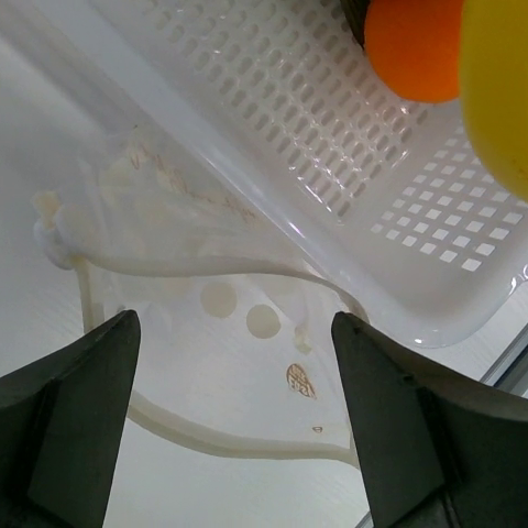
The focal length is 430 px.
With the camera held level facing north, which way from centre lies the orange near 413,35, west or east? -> East
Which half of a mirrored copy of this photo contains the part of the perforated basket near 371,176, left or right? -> Left
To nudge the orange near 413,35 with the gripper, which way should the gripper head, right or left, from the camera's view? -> Right
